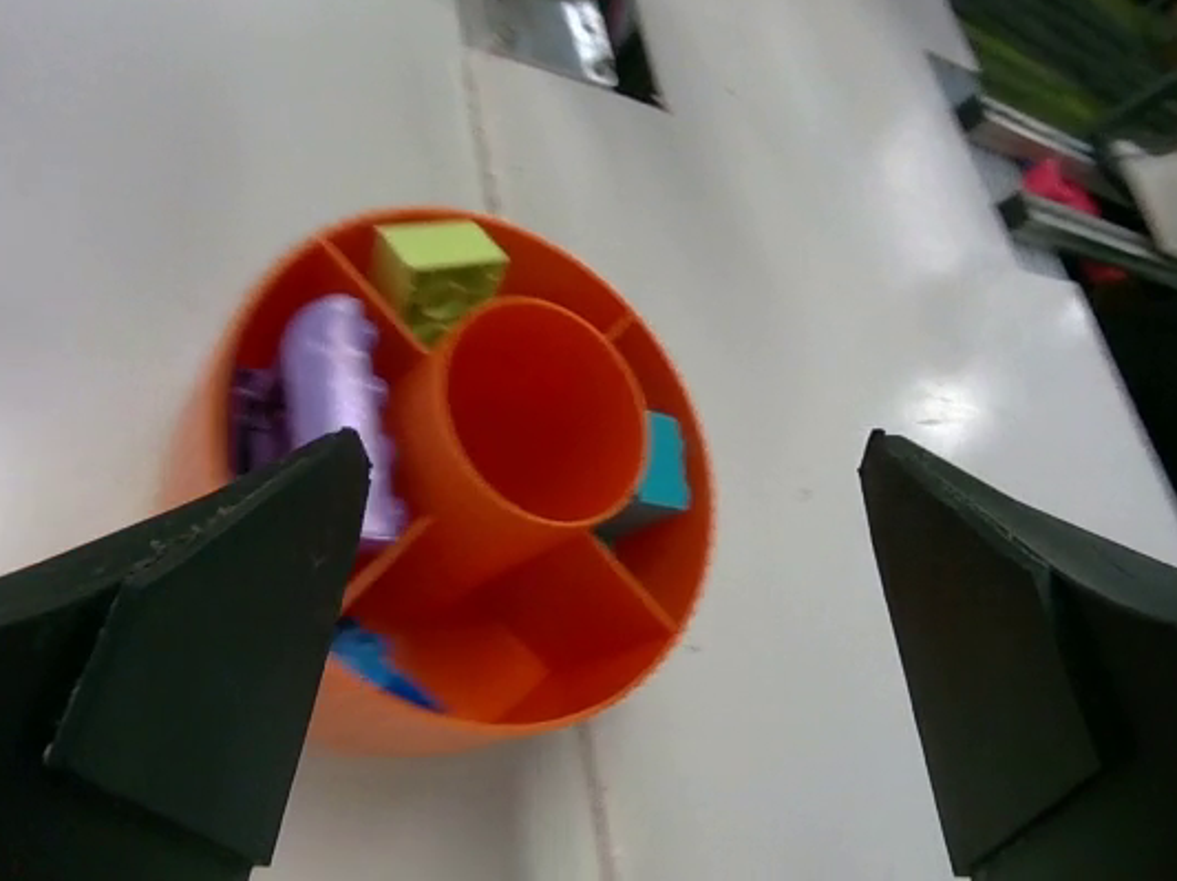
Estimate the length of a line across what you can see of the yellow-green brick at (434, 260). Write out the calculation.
Actual size ≈ 3.5 cm
Opposite edges: (386, 299), (478, 227)
Size in pixels = √((478 − 386)² + (299 − 227)²) = 117 px
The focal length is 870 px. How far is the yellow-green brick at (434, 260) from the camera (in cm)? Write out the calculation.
Distance from the camera = focal length × actual size ÷ size in pixels = 870 × 3.5 ÷ 117 = 26.0 cm
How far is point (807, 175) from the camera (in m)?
0.580
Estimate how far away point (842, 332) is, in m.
0.522
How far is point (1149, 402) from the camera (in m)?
0.805
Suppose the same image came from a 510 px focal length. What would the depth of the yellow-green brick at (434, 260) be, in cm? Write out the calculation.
Distance from the camera = focal length × actual size ÷ size in pixels = 510 × 3.5 ÷ 117 = 15.3 cm
